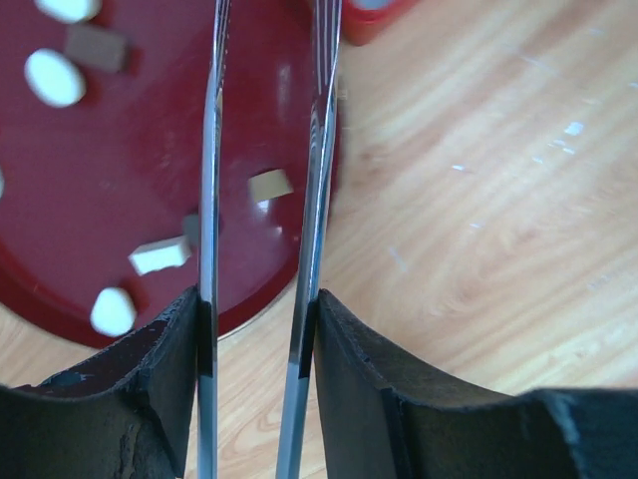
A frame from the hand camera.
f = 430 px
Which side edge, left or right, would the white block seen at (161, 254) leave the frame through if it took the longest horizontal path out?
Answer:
Right
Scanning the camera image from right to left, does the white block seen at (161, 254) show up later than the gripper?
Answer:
Yes
